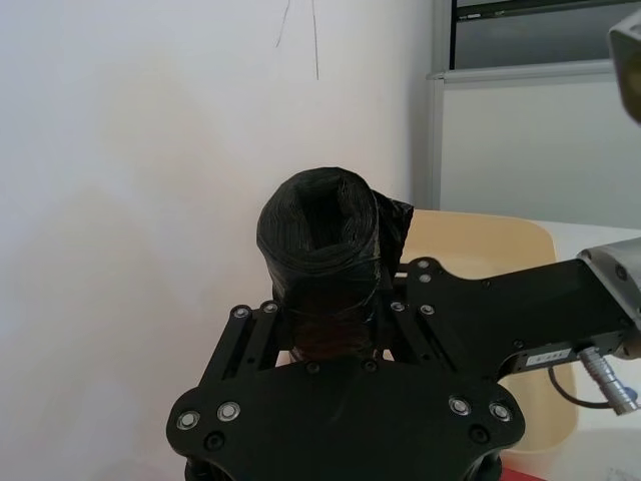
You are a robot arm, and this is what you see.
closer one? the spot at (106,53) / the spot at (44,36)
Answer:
That would be the spot at (44,36).
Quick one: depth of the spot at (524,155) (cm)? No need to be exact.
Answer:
Looks like 86 cm.
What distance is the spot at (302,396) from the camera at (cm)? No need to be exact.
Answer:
It's 11 cm away.
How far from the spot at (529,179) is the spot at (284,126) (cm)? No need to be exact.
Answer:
Just about 73 cm.
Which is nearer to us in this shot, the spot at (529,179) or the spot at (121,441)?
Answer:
The spot at (121,441) is nearer the lens.
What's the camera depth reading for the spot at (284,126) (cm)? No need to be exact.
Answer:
Somewhere near 34 cm.
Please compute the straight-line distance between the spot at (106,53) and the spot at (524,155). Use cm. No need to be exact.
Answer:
roughly 88 cm
